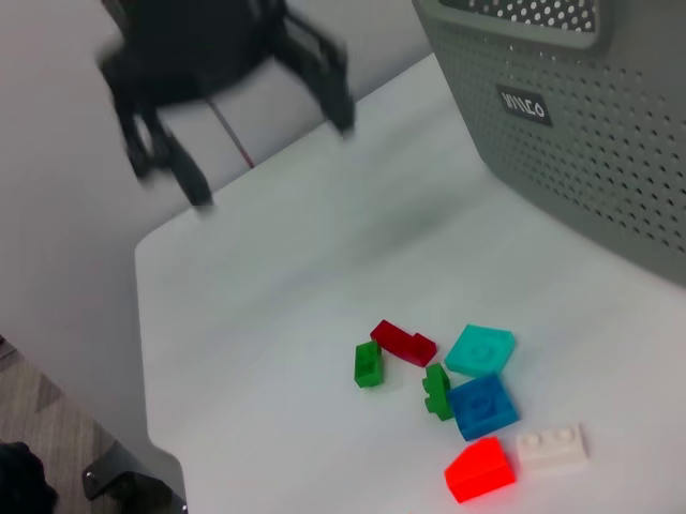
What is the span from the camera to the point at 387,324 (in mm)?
449

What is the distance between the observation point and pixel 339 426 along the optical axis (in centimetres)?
41.5

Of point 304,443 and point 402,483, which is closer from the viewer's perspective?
point 402,483

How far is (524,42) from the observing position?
1.116 feet

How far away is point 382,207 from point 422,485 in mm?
301

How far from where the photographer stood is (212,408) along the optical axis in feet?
1.61

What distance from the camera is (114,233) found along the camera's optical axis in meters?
0.82

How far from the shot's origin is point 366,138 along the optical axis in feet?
2.40

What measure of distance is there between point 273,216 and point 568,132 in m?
0.39

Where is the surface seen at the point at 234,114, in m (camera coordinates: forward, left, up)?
(0.815, 0.144, 0.183)

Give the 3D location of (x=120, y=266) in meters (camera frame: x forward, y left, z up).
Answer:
(0.847, 0.296, -0.007)

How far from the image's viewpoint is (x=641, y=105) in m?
0.29

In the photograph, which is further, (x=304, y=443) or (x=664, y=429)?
(x=304, y=443)

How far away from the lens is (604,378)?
13.77 inches

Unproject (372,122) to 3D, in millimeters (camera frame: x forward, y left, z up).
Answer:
(759, -27, 161)

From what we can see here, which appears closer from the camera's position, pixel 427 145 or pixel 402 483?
pixel 402 483

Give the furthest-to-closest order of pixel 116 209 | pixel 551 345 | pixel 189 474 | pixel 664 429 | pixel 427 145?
1. pixel 116 209
2. pixel 427 145
3. pixel 189 474
4. pixel 551 345
5. pixel 664 429

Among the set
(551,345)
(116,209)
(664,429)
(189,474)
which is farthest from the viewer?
(116,209)

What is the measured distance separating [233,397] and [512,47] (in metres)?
0.31

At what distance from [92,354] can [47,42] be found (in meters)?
0.41

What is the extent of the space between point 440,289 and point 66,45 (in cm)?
51.3

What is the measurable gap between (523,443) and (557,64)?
19.1cm

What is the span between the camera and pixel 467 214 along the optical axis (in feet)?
1.72
